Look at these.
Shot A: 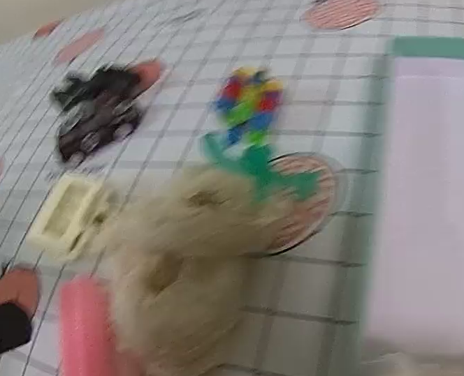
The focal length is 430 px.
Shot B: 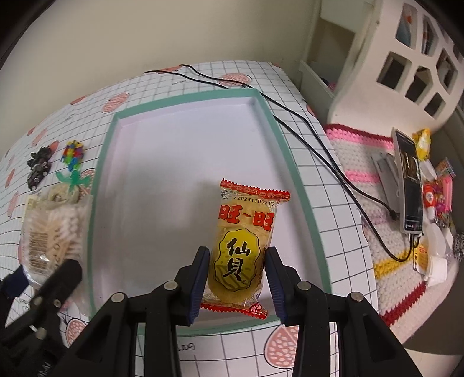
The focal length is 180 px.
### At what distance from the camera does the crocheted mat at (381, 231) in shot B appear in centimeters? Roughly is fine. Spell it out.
Eighteen centimetres.

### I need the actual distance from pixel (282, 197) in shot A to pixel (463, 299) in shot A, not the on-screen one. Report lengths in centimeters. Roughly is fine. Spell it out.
Eleven centimetres.

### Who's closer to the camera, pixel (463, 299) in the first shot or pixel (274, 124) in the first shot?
Pixel (463, 299) in the first shot.

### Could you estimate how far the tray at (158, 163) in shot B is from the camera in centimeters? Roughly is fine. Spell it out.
Twenty-two centimetres.

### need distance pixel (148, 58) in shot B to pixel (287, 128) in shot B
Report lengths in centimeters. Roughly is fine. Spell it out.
Forty-two centimetres.

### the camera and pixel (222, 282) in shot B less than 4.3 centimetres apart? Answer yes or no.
No.

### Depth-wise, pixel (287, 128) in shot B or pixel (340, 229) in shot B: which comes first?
Pixel (340, 229) in shot B.

